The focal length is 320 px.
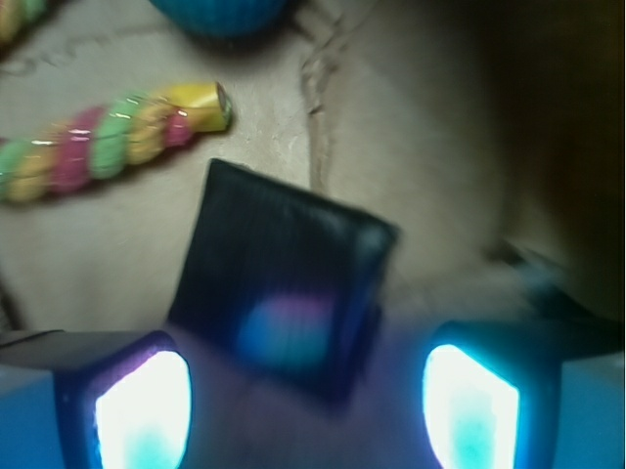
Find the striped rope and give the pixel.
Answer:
(109,142)

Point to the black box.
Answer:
(285, 294)

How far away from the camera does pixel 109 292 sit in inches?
3.64

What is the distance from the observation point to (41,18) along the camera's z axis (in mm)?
89

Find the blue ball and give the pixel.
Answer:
(220, 15)

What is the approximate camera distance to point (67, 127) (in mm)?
84
